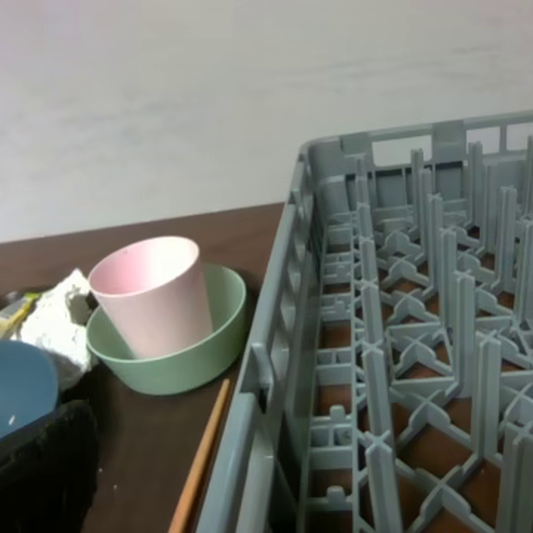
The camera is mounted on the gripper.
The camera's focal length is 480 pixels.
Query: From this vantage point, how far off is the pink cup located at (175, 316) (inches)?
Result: 12.4 in
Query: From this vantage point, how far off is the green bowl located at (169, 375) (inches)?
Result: 12.5 in
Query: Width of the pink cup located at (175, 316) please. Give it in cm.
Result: 6.4 cm
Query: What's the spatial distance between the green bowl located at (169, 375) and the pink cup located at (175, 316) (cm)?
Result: 4.0 cm
